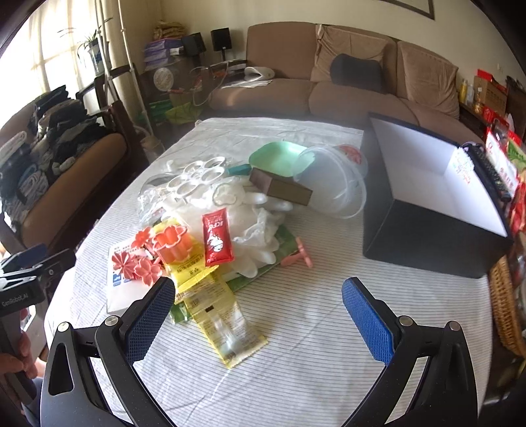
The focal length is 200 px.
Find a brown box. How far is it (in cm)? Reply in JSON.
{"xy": [274, 186], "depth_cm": 26.6}
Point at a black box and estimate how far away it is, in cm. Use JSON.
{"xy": [430, 217], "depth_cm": 16.9}
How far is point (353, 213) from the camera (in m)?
0.325
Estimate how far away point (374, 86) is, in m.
0.921
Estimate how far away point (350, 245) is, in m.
0.284
